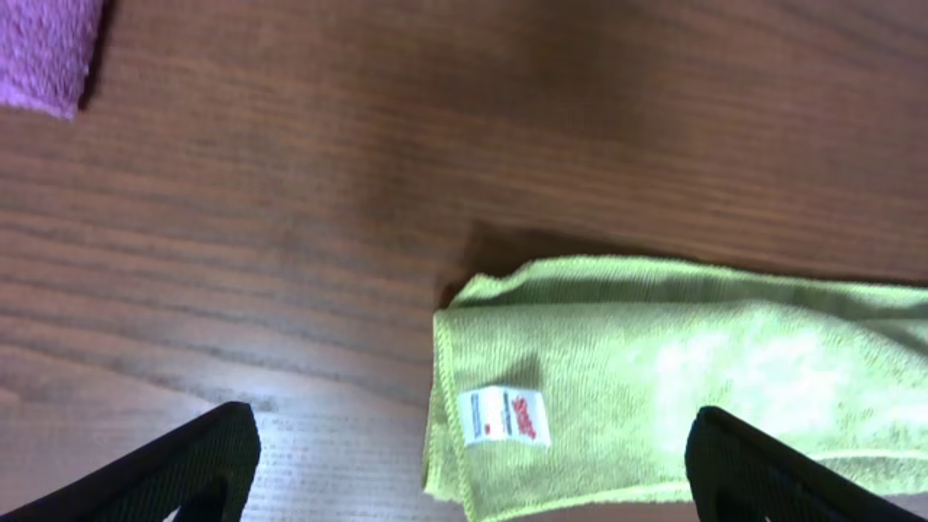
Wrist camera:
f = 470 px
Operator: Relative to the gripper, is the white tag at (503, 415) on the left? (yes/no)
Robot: no
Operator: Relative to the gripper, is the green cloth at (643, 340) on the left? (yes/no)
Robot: no
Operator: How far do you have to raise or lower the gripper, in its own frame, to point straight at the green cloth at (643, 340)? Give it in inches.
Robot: 1.8 inches down
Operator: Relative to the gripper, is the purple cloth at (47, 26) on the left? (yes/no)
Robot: yes
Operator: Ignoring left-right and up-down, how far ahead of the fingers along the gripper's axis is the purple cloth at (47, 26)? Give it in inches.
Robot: 4.1 inches
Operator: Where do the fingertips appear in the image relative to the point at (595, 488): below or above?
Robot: above
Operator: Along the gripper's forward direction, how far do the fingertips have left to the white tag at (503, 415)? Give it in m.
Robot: 0.070 metres
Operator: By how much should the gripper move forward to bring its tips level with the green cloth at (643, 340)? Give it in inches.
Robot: 3.8 inches
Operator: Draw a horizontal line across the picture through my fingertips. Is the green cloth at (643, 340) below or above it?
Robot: above
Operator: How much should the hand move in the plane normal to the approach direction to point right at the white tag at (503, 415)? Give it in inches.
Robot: 0.6 inches right and 2.5 inches down
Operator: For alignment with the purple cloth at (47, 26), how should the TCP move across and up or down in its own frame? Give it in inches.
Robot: 5.5 inches left and 2.9 inches up
